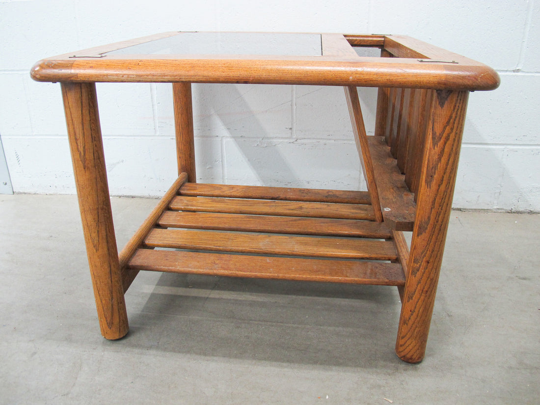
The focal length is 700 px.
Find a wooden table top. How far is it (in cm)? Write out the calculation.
Pixel: (270, 60)
Edge pixels: (40, 60), (497, 76)
Size in pixels = √((497 − 40)² + (76 − 60)²) = 457 px
Real size ≈ 65.1 cm
Depth = focal length × real size ÷ size in pixels = 700 × 65.1 ÷ 457 = 99.7 cm
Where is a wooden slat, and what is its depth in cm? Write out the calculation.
Pixel: (269, 266)
Edge pixels: (131, 259), (401, 275)
Size in pixels = √((401 − 131)² + (275 − 259)²) = 270 px
Real size ≈ 45.7 cm
Depth = focal length × real size ÷ size in pixels = 700 × 45.7 ÷ 270 = 118.5 cm
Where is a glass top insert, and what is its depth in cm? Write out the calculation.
Pixel: (230, 43)
Edge pixels: (106, 53), (321, 43)
Size in pixels = √((321 − 106)² + (53 − 43)²) = 215 px
Real size ≈ 36.8 cm
Depth = focal length × real size ÷ size in pixels = 700 × 36.8 ÷ 215 = 119.8 cm
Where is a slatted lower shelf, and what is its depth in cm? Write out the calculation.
Pixel: (268, 236)
Edge pixels: (145, 229), (393, 242)
Size in pixels = √((393 − 145)² + (242 − 229)²) = 248 px
Real size ≈ 46.6 cm
Depth = focal length × real size ÷ size in pixels = 700 × 46.6 ÷ 248 = 131.5 cm
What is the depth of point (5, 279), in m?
1.36
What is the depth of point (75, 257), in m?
1.45
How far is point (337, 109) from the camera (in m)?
1.64
